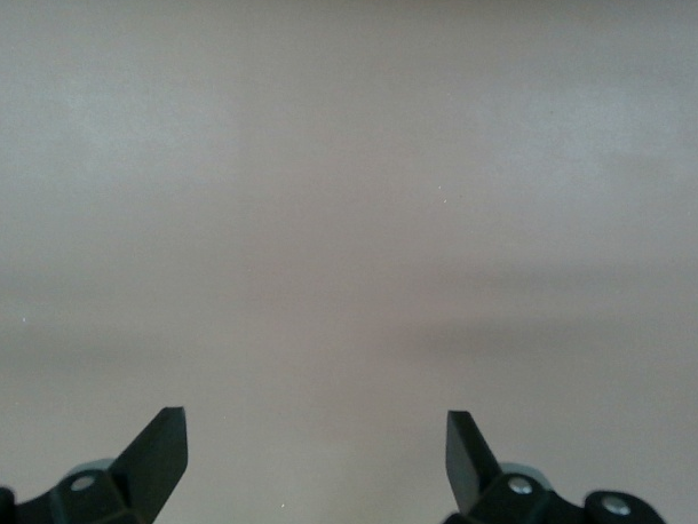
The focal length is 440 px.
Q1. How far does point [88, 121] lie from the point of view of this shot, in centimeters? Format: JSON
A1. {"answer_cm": 52}

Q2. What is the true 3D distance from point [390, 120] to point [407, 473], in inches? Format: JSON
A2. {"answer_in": 19}

